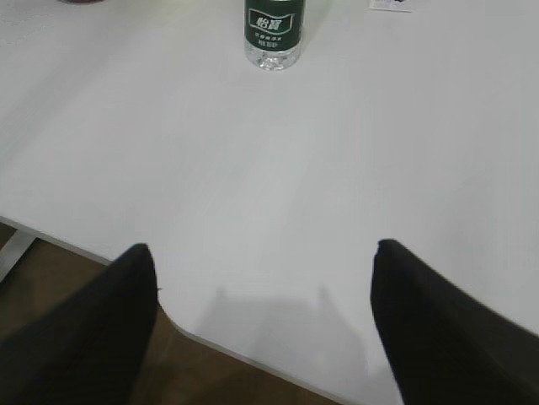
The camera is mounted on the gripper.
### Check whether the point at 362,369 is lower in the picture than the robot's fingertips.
yes

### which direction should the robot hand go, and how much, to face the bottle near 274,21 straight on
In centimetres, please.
right: 1.2 cm; up: 5.5 cm

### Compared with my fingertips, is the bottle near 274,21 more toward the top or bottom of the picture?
top

